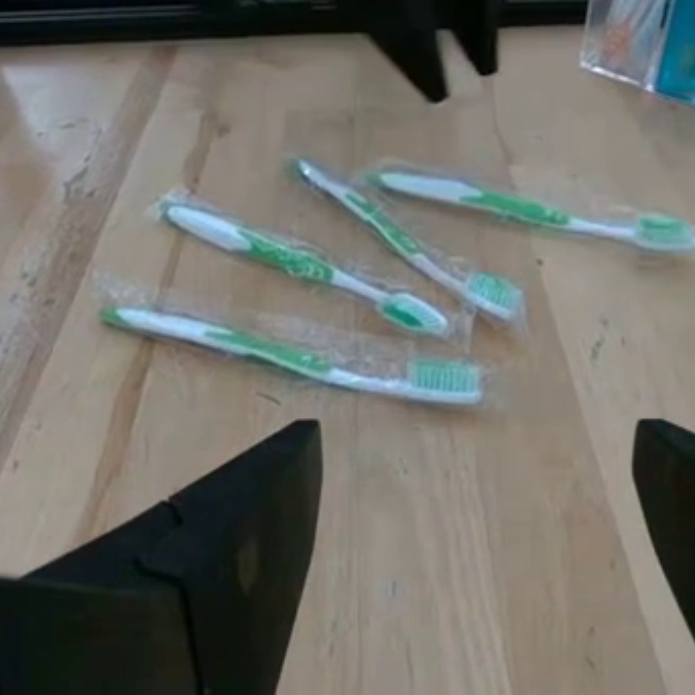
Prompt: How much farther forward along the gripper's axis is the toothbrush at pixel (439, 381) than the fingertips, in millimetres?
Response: 157mm.

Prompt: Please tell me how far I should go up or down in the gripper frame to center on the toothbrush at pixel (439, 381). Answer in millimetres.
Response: 61mm down.

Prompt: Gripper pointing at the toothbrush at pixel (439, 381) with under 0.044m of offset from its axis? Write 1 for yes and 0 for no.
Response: 0

